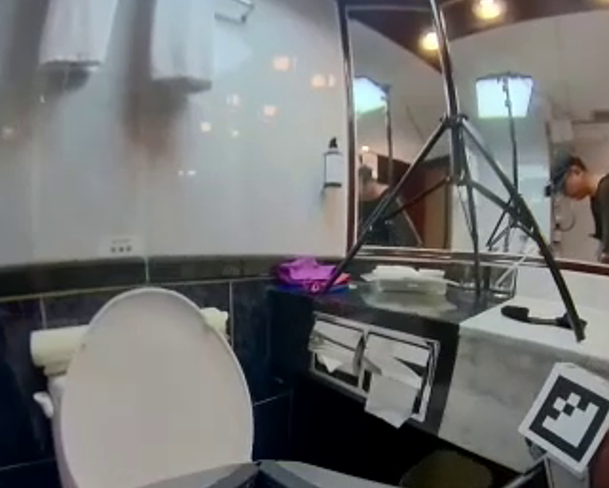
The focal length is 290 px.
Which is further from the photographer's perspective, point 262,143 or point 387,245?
point 387,245

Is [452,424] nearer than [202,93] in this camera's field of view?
Yes

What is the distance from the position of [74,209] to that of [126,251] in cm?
14.3

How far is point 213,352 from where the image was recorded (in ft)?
1.595

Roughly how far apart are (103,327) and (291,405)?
73.0cm

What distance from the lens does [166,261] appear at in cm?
63.0

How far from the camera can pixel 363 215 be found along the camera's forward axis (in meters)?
1.103

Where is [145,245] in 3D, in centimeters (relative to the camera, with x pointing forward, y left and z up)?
(60.0, 35.9, 0.9)

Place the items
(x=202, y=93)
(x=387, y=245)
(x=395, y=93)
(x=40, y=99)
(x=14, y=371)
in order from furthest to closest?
(x=395, y=93), (x=387, y=245), (x=202, y=93), (x=40, y=99), (x=14, y=371)

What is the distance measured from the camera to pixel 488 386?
0.402 meters

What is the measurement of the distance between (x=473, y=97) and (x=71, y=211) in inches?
75.34

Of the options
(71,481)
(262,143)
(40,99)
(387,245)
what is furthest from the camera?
(387,245)

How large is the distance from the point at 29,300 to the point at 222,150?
0.583 meters

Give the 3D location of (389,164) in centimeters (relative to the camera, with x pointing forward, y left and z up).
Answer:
(125.9, -36.4, 34.5)

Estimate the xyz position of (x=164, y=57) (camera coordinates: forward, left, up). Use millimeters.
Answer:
(564, 284, 427)

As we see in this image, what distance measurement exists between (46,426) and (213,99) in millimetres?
911

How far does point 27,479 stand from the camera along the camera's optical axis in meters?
0.329

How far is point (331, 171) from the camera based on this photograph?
947mm

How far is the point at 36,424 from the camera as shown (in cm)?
38.1

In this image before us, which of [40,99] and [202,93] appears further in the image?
[202,93]

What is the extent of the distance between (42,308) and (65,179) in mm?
278

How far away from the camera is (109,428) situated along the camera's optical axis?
327mm

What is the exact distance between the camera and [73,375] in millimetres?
315
